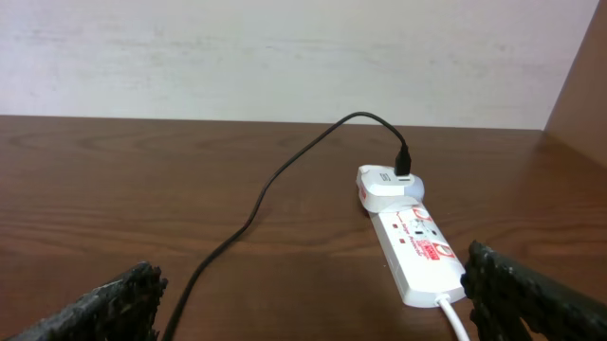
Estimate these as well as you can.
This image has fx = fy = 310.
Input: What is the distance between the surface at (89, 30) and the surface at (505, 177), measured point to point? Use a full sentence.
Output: distance from the surface at (89, 30) to the surface at (505, 177) is roughly 734 mm
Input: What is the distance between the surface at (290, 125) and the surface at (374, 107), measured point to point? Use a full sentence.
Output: distance from the surface at (290, 125) to the surface at (374, 107) is roughly 172 mm
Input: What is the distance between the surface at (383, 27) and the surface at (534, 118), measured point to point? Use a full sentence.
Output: distance from the surface at (383, 27) to the surface at (534, 118) is roughly 393 mm
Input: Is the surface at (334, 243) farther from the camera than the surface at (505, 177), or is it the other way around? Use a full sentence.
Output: Of the surface at (334, 243) and the surface at (505, 177), the one sitting further away is the surface at (505, 177).
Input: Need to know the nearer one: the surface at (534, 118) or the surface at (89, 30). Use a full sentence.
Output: Of the surface at (89, 30) and the surface at (534, 118), the one nearer the lens is the surface at (89, 30).
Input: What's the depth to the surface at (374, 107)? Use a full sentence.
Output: The range from the camera to the surface at (374, 107) is 620 mm.
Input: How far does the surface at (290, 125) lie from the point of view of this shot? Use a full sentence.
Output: The depth at the surface at (290, 125) is 615 mm.
